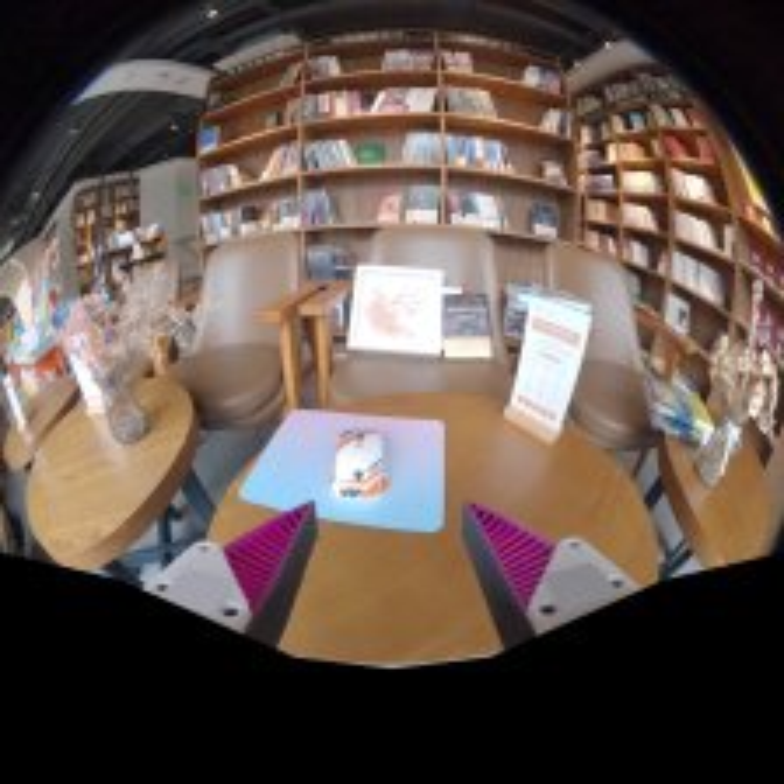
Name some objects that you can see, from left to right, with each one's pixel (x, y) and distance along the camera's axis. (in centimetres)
1. brown leather chair: [239, 369]; 86.6 cm
2. pink blue mouse pad: [292, 470]; 39.6 cm
3. book: [369, 152]; 150.5 cm
4. round wooden side table: [379, 596]; 25.3 cm
5. book: [390, 204]; 176.0 cm
6. white framed picture: [393, 309]; 94.9 cm
7. brown leather chair: [463, 257]; 96.4 cm
8. book: [467, 320]; 92.6 cm
9. book: [544, 218]; 156.9 cm
10. white sign with wooden base: [554, 334]; 39.7 cm
11. brown leather chair: [610, 400]; 71.8 cm

